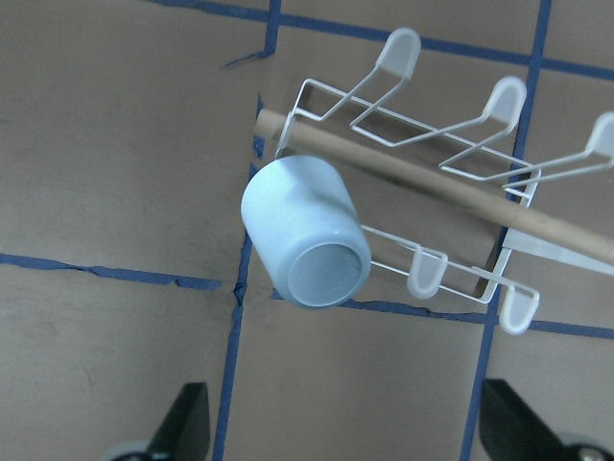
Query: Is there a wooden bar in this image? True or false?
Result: true
